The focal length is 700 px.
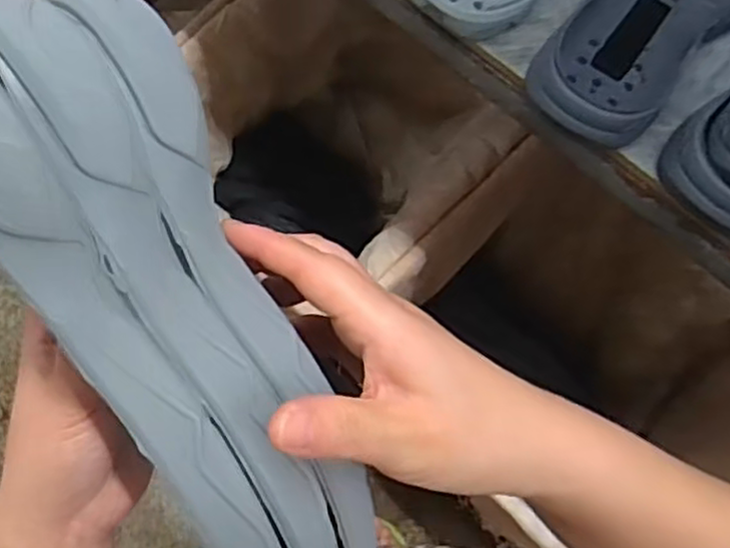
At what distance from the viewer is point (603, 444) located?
297mm

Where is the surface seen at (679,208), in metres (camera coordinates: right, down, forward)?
(0.219, -0.051, 0.559)

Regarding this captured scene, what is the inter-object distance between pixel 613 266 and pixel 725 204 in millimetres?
714

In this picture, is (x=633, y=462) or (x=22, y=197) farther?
(x=633, y=462)

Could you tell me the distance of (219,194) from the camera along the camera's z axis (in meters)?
1.296

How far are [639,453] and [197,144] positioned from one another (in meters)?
0.207

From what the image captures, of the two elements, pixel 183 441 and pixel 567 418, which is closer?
pixel 183 441

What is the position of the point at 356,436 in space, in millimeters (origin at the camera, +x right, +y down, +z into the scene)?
(-5, 52, 240)

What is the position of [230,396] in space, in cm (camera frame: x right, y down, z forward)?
(-4.9, 4.3, 25.2)

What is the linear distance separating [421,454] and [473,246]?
850mm

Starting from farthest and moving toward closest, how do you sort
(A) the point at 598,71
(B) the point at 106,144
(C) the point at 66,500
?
(A) the point at 598,71 → (C) the point at 66,500 → (B) the point at 106,144

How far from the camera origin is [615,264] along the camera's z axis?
121.7cm

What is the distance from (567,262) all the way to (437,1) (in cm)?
79.5

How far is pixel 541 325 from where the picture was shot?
1332 mm

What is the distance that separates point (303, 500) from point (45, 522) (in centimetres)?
11.2

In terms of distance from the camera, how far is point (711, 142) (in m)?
0.520

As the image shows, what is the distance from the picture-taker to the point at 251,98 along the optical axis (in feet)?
4.067

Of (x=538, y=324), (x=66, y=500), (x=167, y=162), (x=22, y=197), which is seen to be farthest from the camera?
(x=538, y=324)

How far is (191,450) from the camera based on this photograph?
23.7 centimetres

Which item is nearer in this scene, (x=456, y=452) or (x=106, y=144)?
(x=106, y=144)

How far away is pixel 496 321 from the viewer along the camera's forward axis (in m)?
1.372

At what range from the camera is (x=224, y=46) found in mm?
1059

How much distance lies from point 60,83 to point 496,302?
1.203 meters
